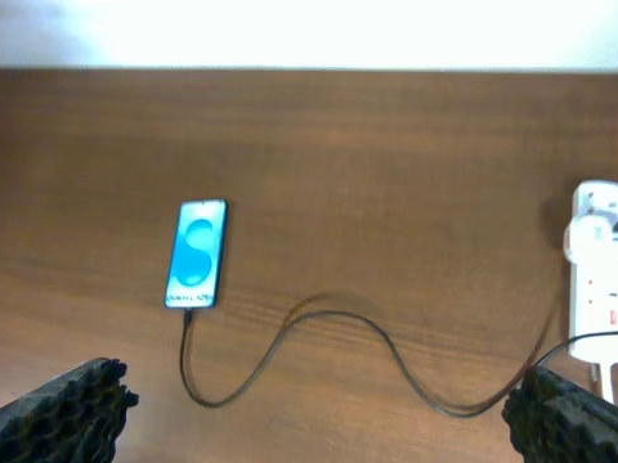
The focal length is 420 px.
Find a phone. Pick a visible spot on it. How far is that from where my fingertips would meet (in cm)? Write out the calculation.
Where the fingertips would meet: at (321, 383), depth ≈ 9.5 cm
Phone: at (201, 223), depth ≈ 61.0 cm
Ahead = object depth - fingertip depth = 61.0 - 9.5 = 51.5 cm
Right of the fingertips ≈ -17.6 cm
Down from the fingertips ≈ -4.5 cm
Distance = sqrt(ahead^2 + right^2 + down^2) = sqrt(51.5^2 + (-17.6)^2 + (-4.5)^2) = 54.6 cm
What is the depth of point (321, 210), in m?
0.591
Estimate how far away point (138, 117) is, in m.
0.737
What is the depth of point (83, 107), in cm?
77.7
